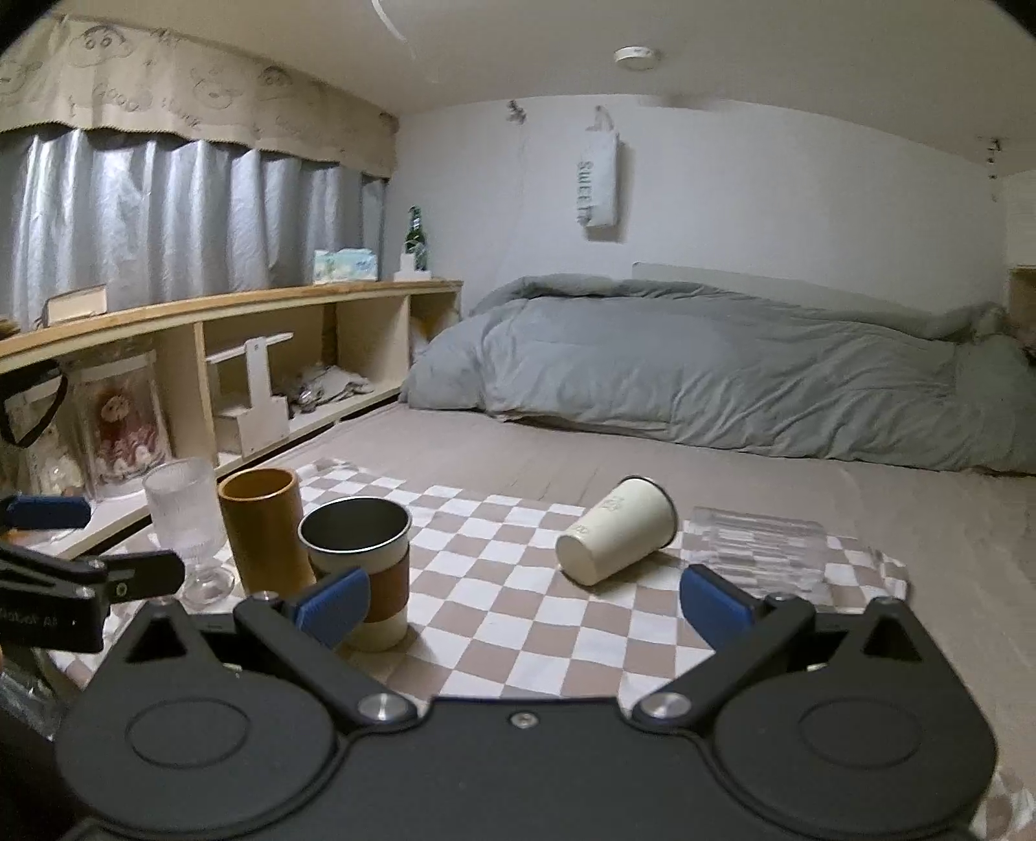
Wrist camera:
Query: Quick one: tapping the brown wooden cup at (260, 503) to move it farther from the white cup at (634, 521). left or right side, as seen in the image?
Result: right
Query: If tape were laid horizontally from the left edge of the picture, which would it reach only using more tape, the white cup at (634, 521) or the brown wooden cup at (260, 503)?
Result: the white cup
